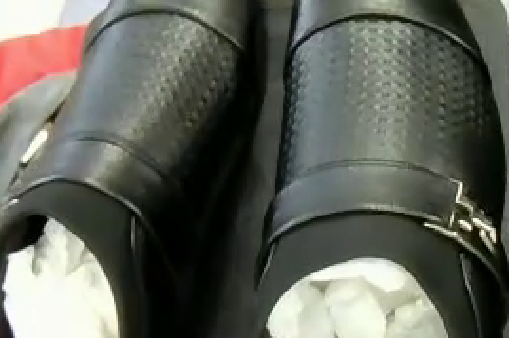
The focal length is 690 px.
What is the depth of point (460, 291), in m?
0.204
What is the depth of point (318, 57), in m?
0.254
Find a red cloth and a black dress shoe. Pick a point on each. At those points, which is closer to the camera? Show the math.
Red cloth: pixel (4, 69), depth ≈ 62.4 cm
Black dress shoe: pixel (392, 137), depth ≈ 22.6 cm
Depths: 22.6 < 62.4
Answer: black dress shoe
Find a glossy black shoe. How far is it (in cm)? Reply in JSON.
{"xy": [130, 169], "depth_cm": 23.9}
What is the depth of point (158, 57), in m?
0.272
